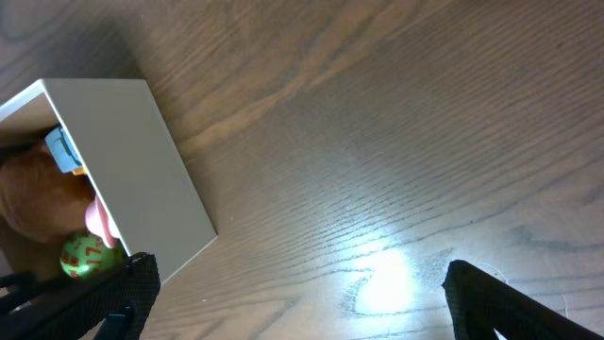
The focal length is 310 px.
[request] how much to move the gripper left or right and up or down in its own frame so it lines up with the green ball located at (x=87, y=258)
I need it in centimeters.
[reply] In the gripper's own frame, pointing the fingers straight at the green ball located at (x=87, y=258) calls for a shift of 22.9 centimeters to the left and 15.2 centimeters down.
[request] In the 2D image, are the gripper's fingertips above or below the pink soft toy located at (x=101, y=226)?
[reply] The gripper's fingertips appear below the pink soft toy located at (x=101, y=226) in the 2D image.
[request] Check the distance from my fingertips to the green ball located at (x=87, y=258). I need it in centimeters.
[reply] The fingertips are 33.1 centimeters from the green ball located at (x=87, y=258).
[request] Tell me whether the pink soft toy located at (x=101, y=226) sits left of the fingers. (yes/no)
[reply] Yes.
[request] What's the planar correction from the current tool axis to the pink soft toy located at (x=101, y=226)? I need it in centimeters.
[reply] In the gripper frame, pointing the fingers straight at the pink soft toy located at (x=101, y=226) calls for a shift of 20.3 centimeters to the left and 11.1 centimeters down.
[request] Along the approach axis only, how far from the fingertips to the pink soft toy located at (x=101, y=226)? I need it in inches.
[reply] 7.3 inches along the approach axis.
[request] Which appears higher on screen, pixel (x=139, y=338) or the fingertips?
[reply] In the picture, the fingertips appear higher than pixel (x=139, y=338).
